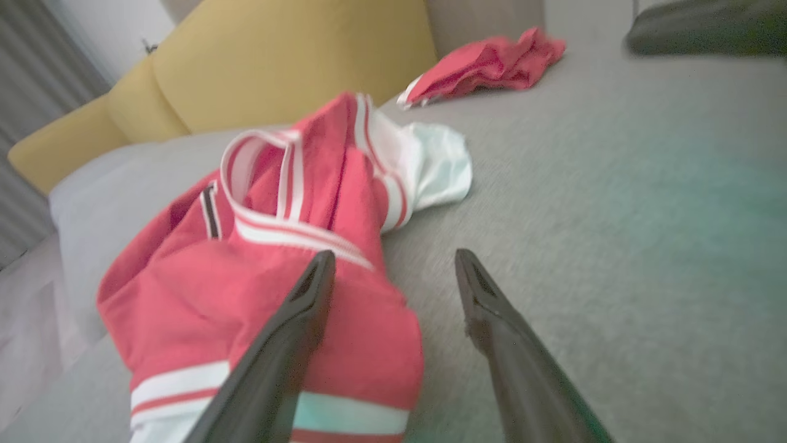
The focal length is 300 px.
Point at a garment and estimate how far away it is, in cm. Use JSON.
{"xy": [495, 62], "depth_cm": 31.2}
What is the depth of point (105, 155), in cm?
176.0
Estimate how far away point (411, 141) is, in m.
0.217
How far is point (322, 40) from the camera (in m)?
0.577
